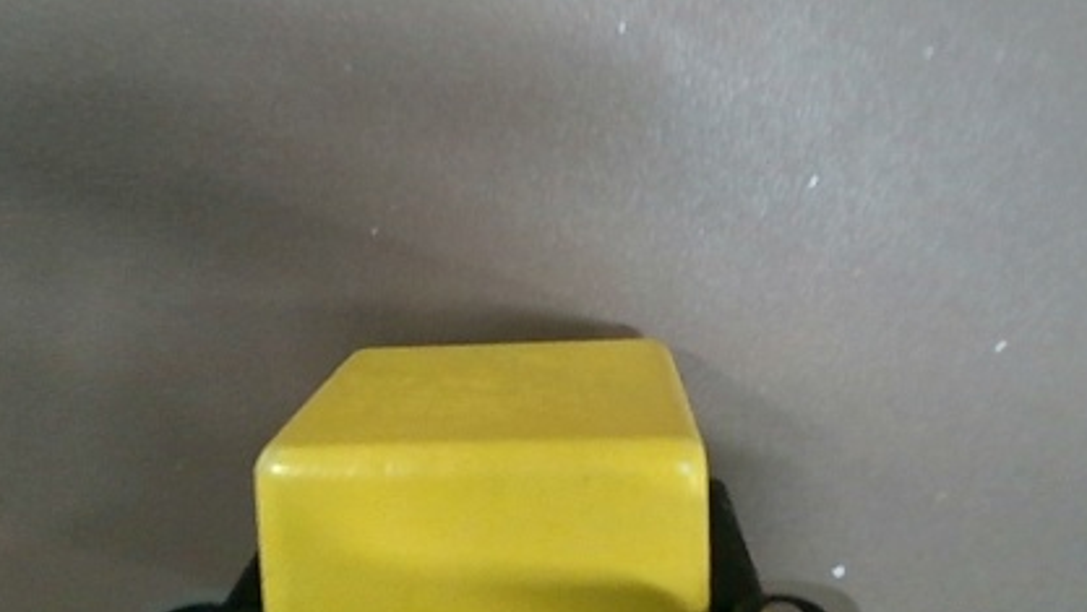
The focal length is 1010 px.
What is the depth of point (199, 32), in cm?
15.6
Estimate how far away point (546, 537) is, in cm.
11.1
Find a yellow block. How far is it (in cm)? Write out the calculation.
Location: (483, 511)
Opposite edges: (265, 586), (708, 570)
Size in the image = √((708 − 265)² + (586 − 570)²) = 443 px
True size ≈ 4.9 cm
Distance = focal length × true size ÷ size in the image = 1010 × 4.9 ÷ 443 = 11.2 cm
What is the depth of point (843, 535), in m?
0.166
